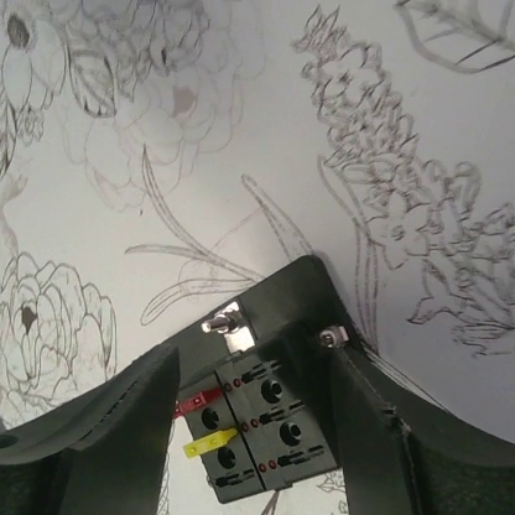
lateral correction for the thin red fuse ... left
